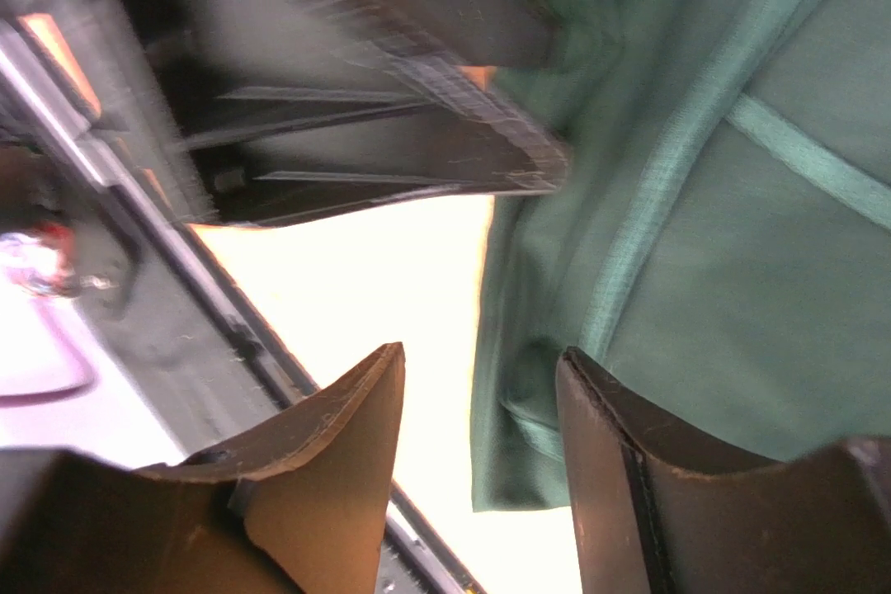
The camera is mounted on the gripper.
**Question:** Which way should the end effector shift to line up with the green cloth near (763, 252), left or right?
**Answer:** I'm going with right.

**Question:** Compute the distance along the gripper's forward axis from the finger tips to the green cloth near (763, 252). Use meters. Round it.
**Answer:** Around 0.03 meters forward.

